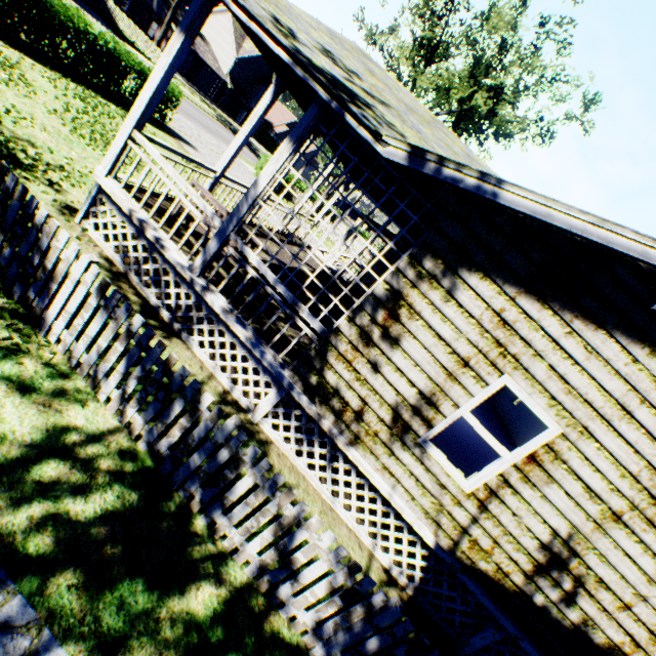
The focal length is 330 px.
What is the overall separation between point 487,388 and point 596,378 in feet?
4.19

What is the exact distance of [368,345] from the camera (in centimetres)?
495

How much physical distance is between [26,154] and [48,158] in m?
0.52

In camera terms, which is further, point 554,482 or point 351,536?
point 351,536

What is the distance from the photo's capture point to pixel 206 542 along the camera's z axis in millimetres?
3738

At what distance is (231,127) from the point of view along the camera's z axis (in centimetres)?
4041

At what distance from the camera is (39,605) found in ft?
8.32

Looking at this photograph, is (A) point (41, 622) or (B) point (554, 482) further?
(B) point (554, 482)

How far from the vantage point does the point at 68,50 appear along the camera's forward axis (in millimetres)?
12219

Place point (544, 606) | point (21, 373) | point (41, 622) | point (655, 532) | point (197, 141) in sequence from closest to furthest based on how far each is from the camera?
point (41, 622)
point (21, 373)
point (655, 532)
point (544, 606)
point (197, 141)

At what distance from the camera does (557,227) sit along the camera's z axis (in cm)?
366

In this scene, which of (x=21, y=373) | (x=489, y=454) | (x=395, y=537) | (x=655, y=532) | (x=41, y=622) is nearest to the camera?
(x=41, y=622)

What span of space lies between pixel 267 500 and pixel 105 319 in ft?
10.6

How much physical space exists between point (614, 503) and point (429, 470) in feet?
7.66

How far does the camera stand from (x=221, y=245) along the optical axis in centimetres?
545

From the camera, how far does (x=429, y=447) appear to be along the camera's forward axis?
4949mm

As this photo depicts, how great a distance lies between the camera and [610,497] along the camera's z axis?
4.34 m

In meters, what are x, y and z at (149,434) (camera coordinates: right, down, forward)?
(-2.09, 1.24, 3.84)

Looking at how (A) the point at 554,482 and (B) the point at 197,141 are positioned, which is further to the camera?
(B) the point at 197,141

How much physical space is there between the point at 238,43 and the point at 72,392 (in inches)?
2402

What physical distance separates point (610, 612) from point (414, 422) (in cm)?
365

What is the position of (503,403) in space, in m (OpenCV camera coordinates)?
(11.62, 4.98, 21.69)

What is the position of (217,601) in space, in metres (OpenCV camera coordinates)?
(-1.14, 2.84, 3.40)
